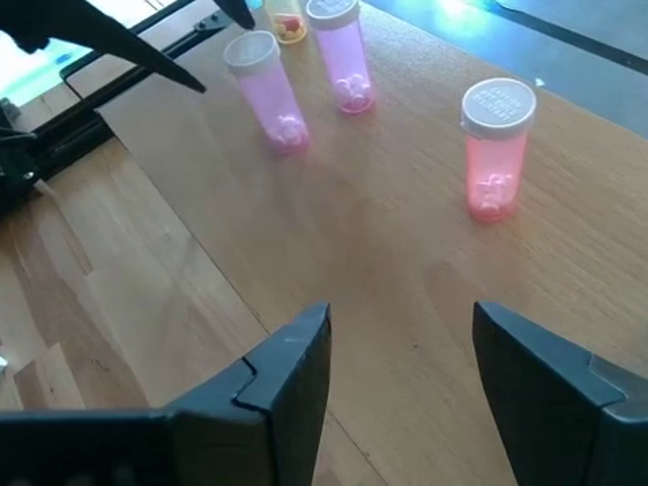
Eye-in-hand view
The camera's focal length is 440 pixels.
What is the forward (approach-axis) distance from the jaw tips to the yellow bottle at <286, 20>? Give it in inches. 9.5 inches
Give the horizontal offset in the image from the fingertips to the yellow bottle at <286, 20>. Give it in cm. 6.8 centimetres left
